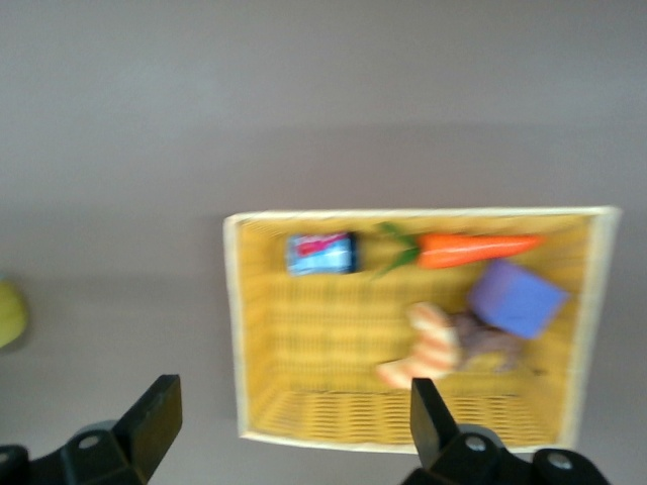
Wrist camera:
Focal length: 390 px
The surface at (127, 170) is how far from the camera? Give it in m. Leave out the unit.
0.467
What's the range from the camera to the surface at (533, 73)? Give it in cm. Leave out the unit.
41.7
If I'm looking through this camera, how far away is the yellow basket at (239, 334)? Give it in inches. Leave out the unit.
16.9
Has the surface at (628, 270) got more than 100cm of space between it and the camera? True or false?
False.
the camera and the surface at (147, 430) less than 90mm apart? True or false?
False.
